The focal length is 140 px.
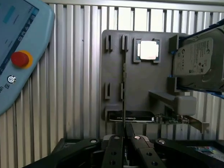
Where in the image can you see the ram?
[124, 80]

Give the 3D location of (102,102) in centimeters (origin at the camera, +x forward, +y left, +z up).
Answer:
(34.4, 2.4, -4.4)

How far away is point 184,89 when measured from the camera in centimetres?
30.4

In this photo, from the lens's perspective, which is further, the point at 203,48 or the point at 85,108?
the point at 85,108

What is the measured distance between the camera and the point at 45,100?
0.339 m

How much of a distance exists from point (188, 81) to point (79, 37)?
0.260 m

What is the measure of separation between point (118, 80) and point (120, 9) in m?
0.170

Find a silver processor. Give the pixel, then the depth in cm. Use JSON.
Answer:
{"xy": [148, 50], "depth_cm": 32.7}

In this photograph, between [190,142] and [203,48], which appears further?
[190,142]

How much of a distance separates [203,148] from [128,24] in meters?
0.350

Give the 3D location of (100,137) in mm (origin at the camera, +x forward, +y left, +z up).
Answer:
(354, 30, -135)

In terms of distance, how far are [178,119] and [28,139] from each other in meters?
0.348

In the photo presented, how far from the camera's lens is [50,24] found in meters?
0.298

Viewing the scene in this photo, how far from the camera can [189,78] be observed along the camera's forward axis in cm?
27.8

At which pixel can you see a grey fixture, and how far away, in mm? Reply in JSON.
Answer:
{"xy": [115, 69], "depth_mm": 339}

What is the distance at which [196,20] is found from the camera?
0.360m

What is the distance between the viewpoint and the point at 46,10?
0.294 metres

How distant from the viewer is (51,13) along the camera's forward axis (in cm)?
29.7

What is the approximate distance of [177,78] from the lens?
31.9 centimetres

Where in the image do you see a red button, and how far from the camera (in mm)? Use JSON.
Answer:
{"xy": [20, 58], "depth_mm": 278}

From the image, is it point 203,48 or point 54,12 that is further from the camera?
point 54,12
